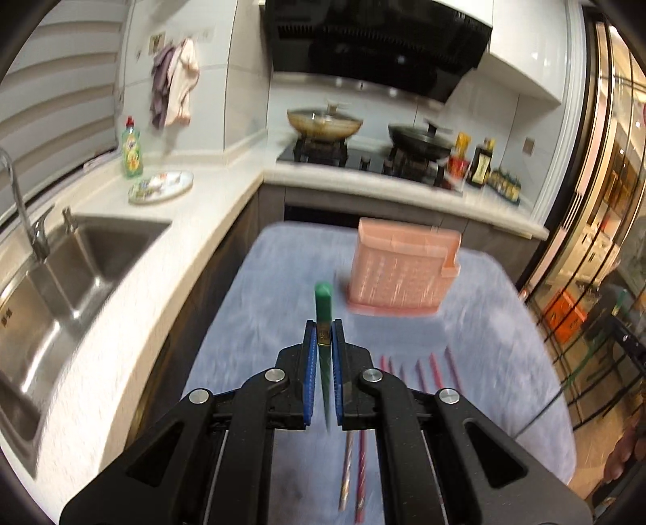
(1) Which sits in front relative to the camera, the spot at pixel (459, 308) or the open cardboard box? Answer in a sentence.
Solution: I don't see the open cardboard box anywhere in the frame.
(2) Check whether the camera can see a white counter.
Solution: Yep.
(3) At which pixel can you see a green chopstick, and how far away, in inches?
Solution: (323, 302), 4.2 inches
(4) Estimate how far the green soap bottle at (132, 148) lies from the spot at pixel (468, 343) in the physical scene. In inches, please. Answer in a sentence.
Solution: I get 42.8 inches.
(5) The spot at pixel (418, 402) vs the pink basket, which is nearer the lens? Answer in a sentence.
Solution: The spot at pixel (418, 402) sits closer.
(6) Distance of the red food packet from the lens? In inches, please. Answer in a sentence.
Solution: This image doesn't seem to have a red food packet in it.
